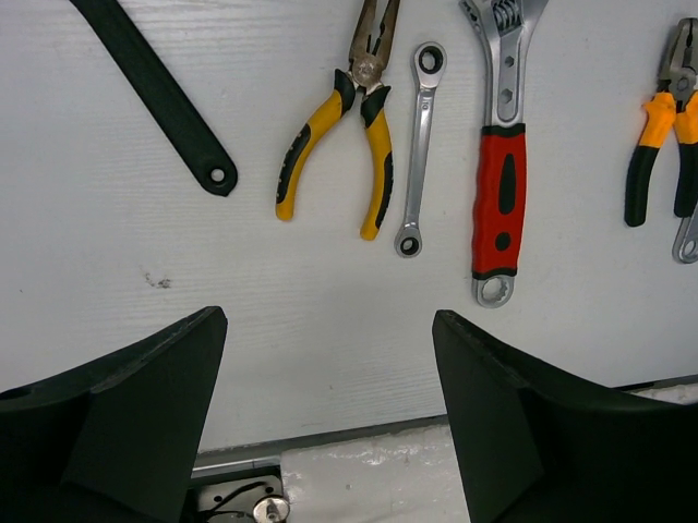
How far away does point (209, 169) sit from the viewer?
10.12 inches

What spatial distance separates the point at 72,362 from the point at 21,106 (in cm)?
16.0

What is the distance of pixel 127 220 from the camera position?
261 millimetres

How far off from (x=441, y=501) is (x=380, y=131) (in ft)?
1.07

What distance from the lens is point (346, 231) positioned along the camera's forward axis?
0.952ft

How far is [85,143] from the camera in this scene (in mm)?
243

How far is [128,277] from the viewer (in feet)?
0.89

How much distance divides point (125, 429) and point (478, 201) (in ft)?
0.87

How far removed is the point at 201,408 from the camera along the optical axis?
124 millimetres

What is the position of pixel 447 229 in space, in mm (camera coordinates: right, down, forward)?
(73, -28, 304)

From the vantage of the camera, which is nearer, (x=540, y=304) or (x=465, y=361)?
(x=465, y=361)

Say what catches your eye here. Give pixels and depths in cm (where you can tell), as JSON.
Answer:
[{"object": "small silver ring spanner", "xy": [418, 147]}, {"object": "red-handled adjustable wrench", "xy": [500, 174], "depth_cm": 28.3}, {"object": "black handle", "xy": [164, 98], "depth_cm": 23.8}]

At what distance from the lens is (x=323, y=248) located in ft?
0.95

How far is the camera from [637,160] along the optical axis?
1.015 ft

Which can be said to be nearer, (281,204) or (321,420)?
(281,204)

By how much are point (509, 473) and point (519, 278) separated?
26.9 centimetres

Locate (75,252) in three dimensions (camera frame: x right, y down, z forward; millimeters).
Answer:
(-166, -10, 261)

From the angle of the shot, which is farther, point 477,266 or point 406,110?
point 477,266
